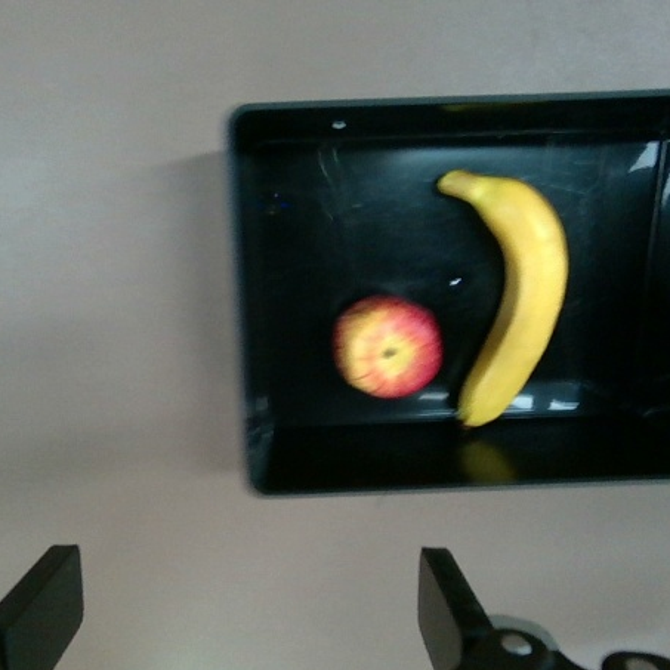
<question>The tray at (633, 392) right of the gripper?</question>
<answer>Yes</answer>
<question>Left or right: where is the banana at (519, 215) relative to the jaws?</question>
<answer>Right</answer>
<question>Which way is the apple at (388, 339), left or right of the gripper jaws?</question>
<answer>Right</answer>
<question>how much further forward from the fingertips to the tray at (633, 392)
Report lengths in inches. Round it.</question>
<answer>12 in</answer>
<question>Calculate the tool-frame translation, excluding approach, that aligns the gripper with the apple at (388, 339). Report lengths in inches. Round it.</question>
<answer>3 in to the right and 2 in up</answer>
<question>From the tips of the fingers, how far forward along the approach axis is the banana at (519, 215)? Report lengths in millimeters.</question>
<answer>241 mm</answer>
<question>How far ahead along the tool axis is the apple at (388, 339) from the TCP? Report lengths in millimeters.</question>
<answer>225 mm</answer>
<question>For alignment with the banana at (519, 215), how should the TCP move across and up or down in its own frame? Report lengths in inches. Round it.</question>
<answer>7 in to the right and 6 in up</answer>
